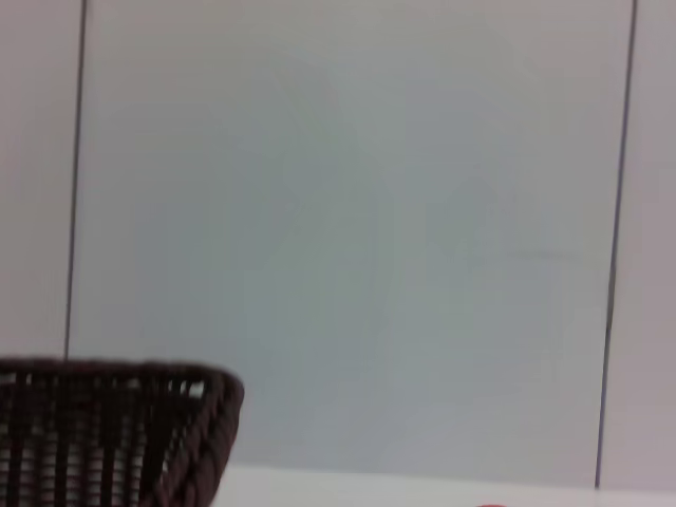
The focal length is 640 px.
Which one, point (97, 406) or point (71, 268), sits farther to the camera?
point (71, 268)

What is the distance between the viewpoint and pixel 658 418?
0.473m

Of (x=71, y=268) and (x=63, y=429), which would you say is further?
(x=71, y=268)

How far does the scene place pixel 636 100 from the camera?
1.502 ft

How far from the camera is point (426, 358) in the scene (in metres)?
0.474

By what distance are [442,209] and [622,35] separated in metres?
0.174

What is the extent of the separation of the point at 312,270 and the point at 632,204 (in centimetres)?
23.6

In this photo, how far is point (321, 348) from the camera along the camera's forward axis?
18.73 inches

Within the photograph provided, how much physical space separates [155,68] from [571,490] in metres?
0.434

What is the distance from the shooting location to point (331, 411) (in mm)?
478

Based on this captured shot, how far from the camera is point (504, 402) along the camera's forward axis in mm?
475

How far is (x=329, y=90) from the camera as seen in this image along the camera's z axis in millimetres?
464

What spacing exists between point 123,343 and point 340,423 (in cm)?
17.2

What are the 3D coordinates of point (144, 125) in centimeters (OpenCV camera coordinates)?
(-14.6, -9.5, 46.9)

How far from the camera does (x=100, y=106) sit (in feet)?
1.539

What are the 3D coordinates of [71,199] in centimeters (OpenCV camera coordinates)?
(-20.0, -4.1, 47.2)

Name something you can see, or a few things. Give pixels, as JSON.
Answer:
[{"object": "pastry", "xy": [491, 505]}]
